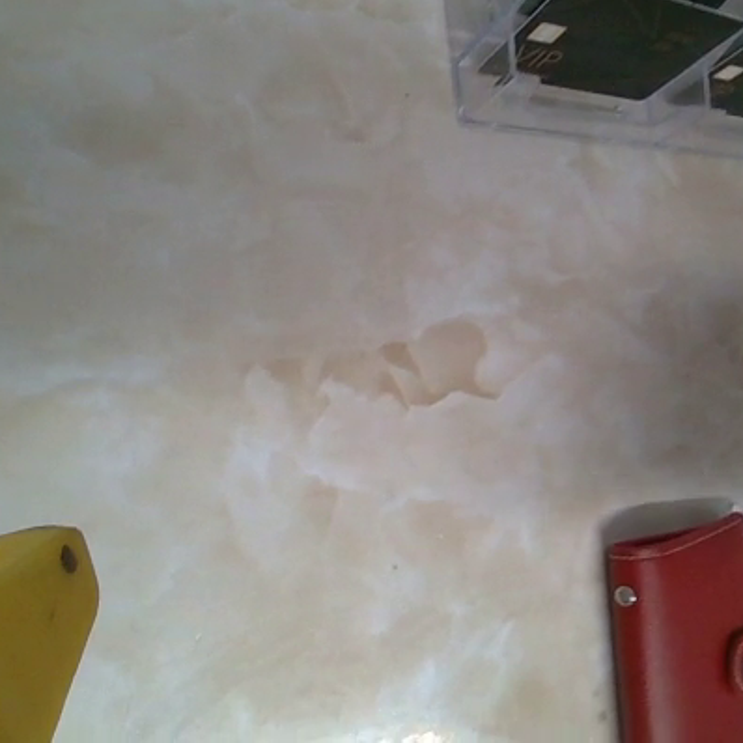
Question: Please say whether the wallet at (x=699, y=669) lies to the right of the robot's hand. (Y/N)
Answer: Y.

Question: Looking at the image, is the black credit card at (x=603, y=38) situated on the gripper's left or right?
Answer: right

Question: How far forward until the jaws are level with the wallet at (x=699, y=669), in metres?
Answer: 0.109

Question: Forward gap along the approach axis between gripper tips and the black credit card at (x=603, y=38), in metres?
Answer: 0.199

